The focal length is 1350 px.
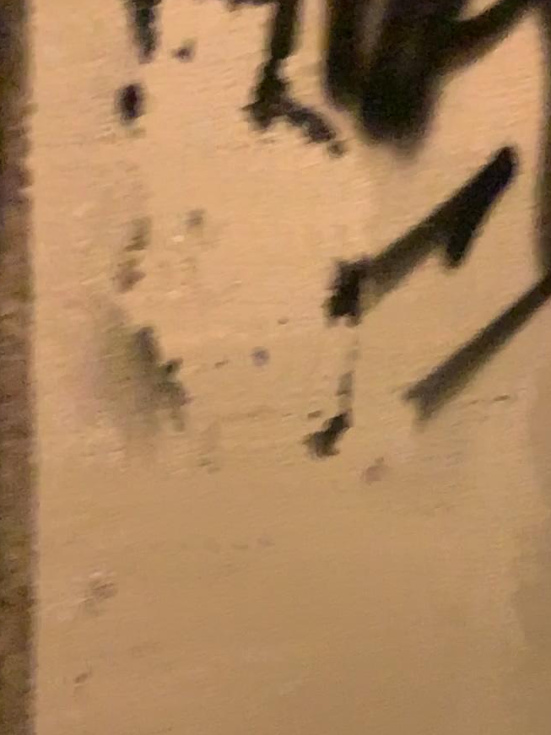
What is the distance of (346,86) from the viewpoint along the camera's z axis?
3.63 ft

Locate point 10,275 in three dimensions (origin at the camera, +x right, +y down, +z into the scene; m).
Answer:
(-0.19, -0.06, 1.00)

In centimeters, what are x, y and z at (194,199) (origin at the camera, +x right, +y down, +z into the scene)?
(-6, -12, 105)

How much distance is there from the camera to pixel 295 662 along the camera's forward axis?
1173 millimetres

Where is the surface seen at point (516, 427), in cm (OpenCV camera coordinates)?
(23, 6, 128)

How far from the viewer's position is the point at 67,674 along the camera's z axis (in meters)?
1.05

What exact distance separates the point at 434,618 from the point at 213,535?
0.27 m

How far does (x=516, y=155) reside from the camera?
1.23m

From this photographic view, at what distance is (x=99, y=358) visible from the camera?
1027mm

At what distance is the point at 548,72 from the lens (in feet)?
4.05

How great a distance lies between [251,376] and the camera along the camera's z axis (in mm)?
1094

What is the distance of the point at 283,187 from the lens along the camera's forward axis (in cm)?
110

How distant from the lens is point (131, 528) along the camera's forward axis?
106 cm
